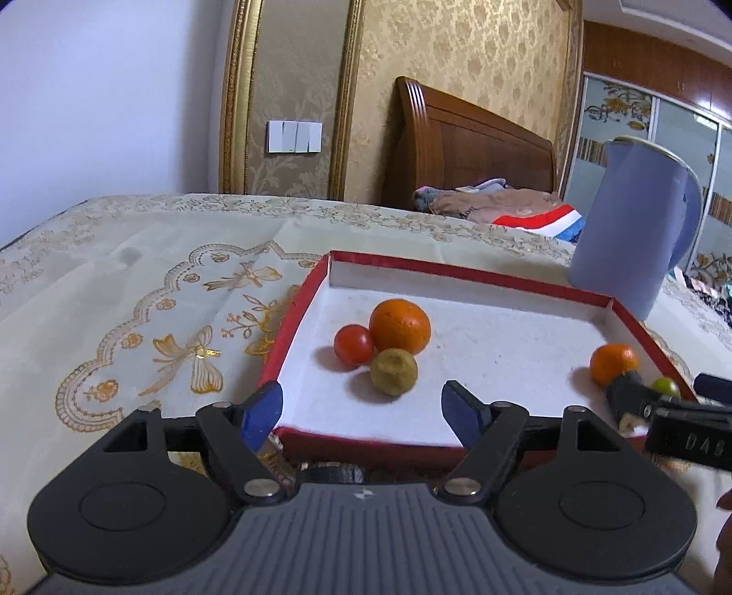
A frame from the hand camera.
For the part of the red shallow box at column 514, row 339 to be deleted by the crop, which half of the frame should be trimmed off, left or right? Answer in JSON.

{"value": "right"}

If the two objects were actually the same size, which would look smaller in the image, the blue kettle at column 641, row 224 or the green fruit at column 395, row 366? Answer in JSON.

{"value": "the blue kettle"}

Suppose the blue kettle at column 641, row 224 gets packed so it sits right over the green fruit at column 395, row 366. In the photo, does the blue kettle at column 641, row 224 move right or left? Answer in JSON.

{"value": "left"}

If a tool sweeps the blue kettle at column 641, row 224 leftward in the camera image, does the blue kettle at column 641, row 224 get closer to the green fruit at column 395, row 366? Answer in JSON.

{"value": "yes"}

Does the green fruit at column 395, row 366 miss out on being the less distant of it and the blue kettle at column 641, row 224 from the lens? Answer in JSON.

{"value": "no"}

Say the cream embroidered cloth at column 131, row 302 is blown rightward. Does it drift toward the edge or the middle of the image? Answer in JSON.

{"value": "the middle"}

